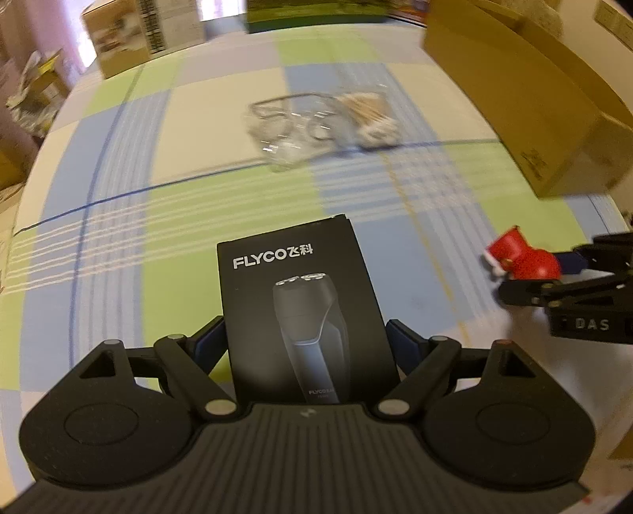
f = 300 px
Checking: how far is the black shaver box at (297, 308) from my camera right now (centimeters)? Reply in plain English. From where the picture was taken, the black shaver box at (297, 308) is about 13.3 centimeters away.
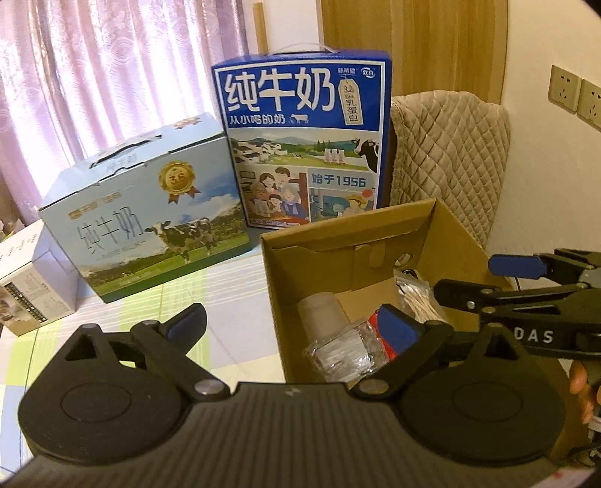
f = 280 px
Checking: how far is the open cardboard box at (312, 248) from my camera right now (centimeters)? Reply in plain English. From where the picture was taken, the open cardboard box at (312, 248) is about 30.2 centimeters away.
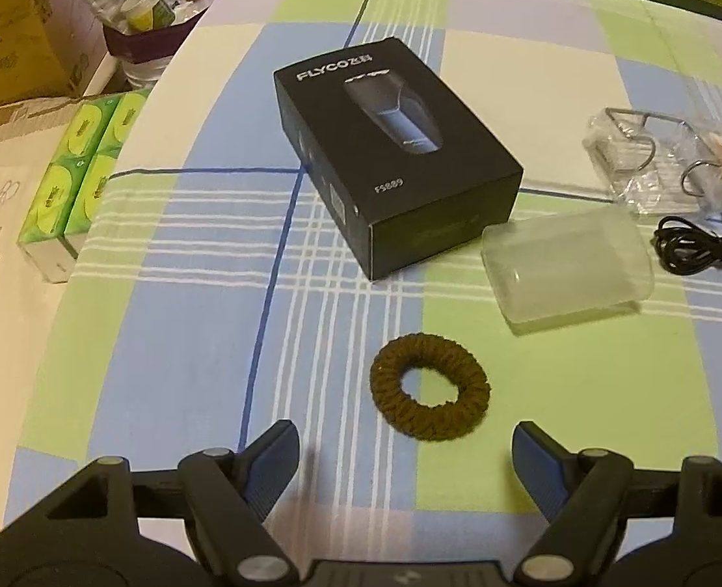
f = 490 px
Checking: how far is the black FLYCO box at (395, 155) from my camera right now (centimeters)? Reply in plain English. From where the picture was taken, the black FLYCO box at (395, 155) is about 21.2 centimeters away.
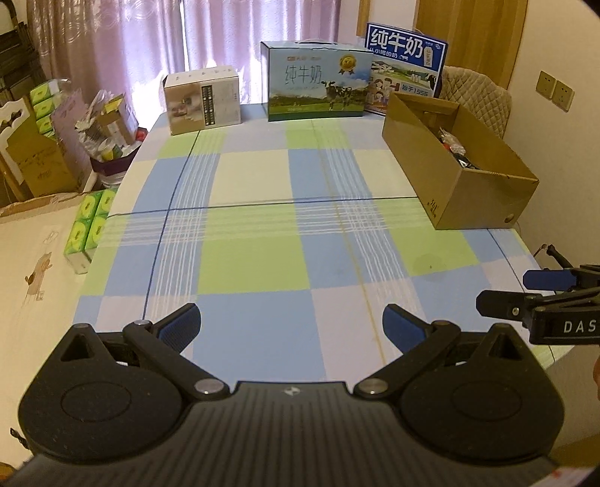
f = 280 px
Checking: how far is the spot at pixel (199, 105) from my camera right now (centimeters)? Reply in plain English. From where the picture was taken, the spot at pixel (199, 105) is about 59.2 centimeters away.
